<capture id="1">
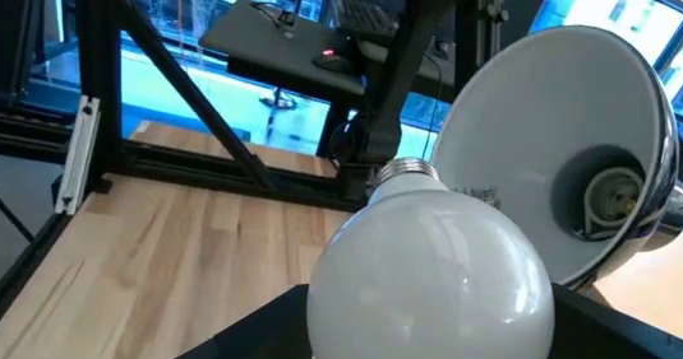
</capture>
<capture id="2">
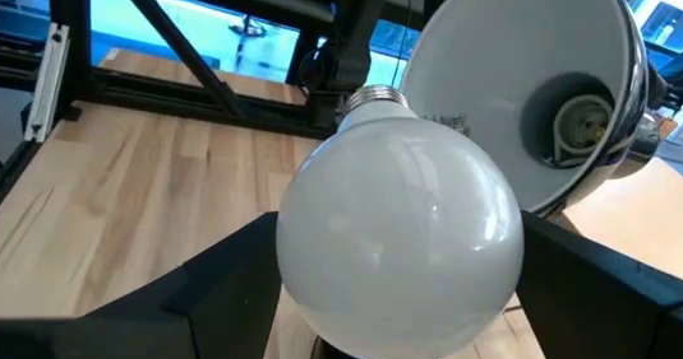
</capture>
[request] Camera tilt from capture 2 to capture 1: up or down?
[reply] up
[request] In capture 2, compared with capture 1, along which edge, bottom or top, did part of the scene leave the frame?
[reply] top
